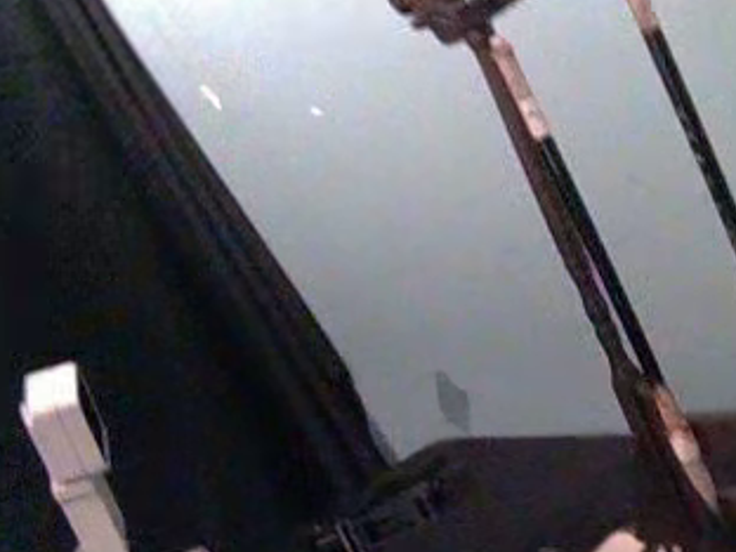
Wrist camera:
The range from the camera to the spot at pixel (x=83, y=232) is 110.3 cm.
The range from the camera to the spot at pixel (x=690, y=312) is 66.0 cm.
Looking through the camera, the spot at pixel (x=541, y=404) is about 86.8 cm away.
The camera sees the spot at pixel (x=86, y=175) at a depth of 111.7 cm.
